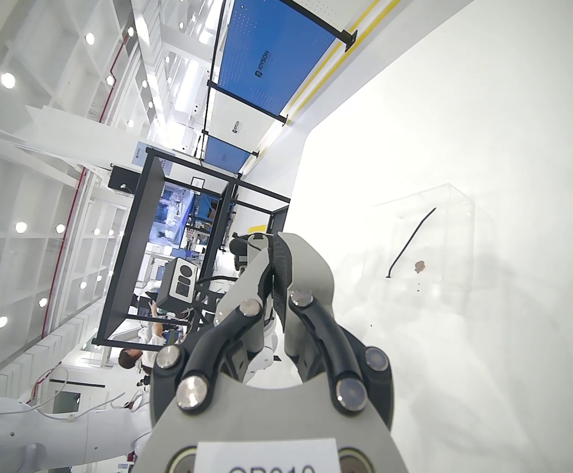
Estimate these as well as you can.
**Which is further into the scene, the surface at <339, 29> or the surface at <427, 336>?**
Comparing the surface at <427, 336> and the surface at <339, 29>, the more distant object is the surface at <339, 29>.

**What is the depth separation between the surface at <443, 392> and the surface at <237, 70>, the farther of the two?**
Measured from the camera, the surface at <237, 70> sits behind the surface at <443, 392> by 1.98 m.

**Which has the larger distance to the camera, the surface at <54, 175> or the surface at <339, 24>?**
Given the surface at <54, 175> and the surface at <339, 24>, the farther one from the lens is the surface at <54, 175>.

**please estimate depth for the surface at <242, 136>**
Along the camera's viewing axis, the surface at <242, 136> is 3.46 m out.

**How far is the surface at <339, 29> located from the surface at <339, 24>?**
From the surface at <339, 29> to the surface at <339, 24> it is 0.04 m.

